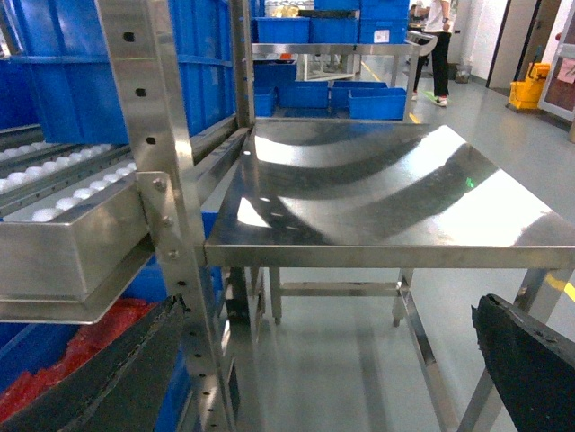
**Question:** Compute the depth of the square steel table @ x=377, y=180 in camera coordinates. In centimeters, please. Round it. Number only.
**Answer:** 69

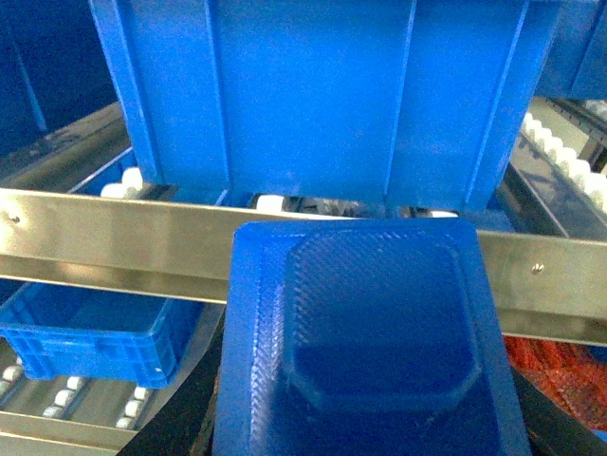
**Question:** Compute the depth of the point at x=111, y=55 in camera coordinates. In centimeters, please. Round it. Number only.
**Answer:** 28

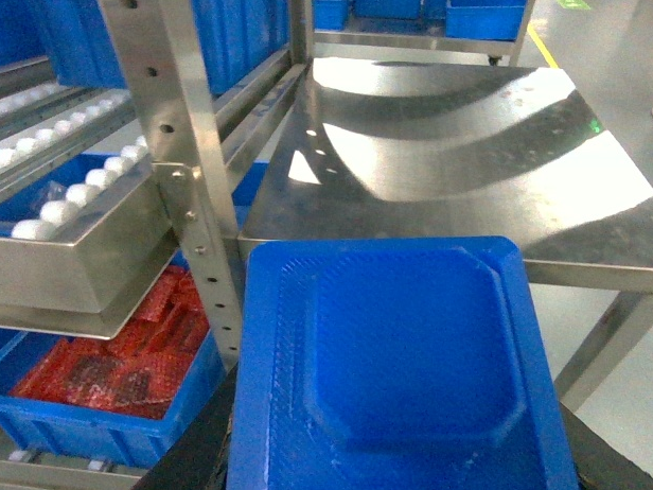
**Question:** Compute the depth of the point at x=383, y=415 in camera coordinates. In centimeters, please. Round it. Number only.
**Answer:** 6

